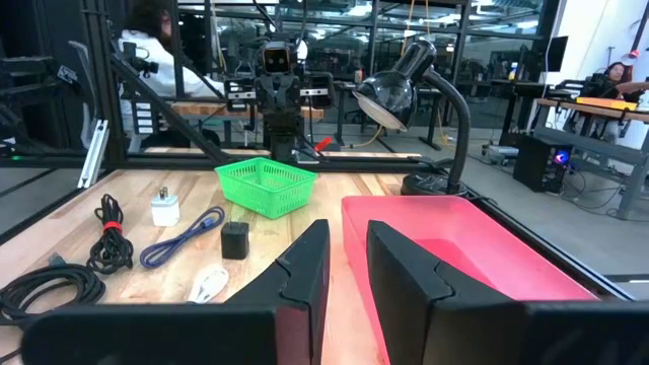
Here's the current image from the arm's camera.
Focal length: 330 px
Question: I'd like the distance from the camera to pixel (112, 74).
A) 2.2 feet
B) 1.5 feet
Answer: A

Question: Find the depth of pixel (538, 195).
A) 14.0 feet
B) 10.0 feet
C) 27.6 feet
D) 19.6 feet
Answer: B

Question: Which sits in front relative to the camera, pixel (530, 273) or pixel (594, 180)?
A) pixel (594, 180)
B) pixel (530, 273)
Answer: B

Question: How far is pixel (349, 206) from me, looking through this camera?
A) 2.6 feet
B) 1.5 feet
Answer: B

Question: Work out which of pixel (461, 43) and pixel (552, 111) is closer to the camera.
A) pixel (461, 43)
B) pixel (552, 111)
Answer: B

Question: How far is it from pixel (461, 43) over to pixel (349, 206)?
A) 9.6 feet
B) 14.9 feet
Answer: B

